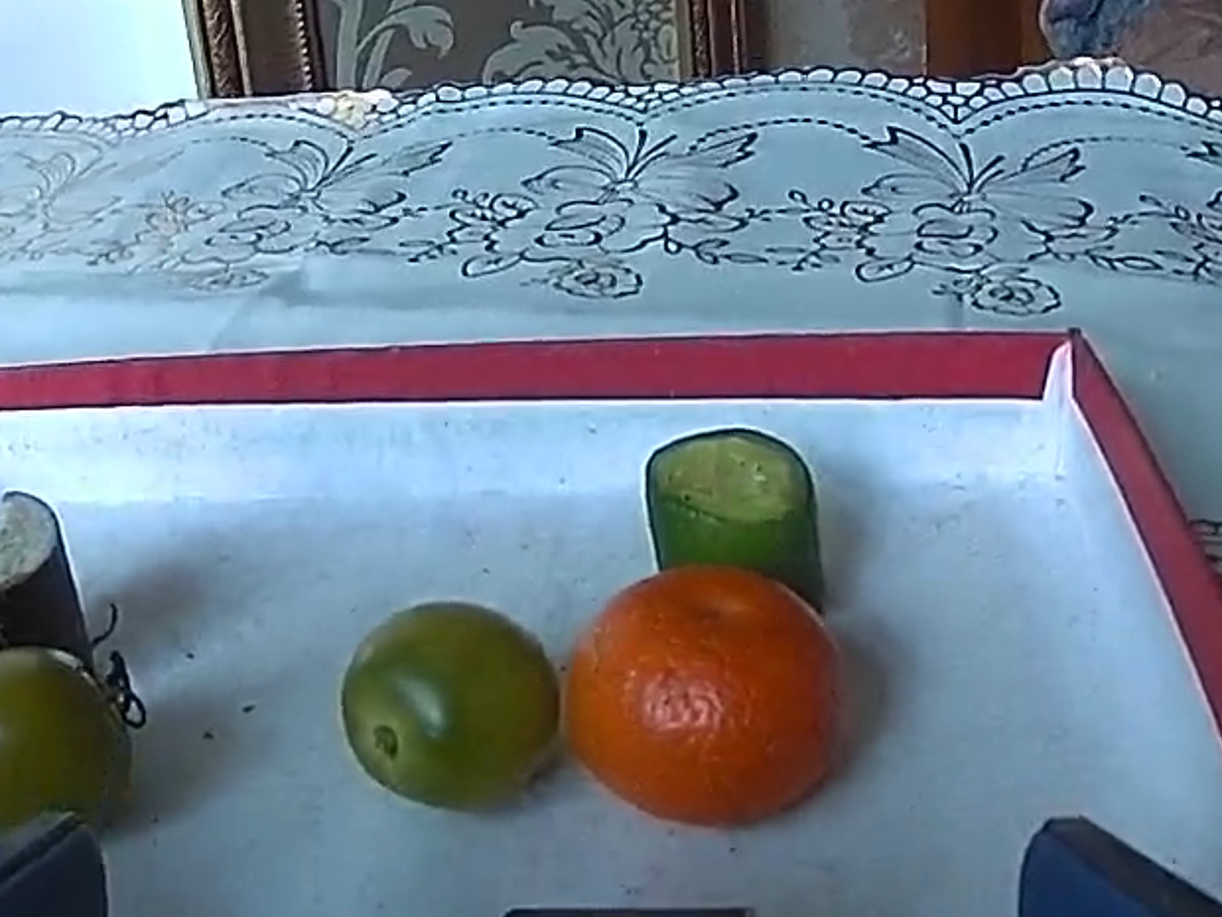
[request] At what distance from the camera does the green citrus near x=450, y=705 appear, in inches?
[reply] 8.7
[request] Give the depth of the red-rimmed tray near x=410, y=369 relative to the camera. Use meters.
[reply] 0.317
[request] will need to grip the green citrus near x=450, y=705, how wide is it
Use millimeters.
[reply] 34
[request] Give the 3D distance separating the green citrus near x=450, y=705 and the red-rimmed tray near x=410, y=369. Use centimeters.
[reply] 11.3
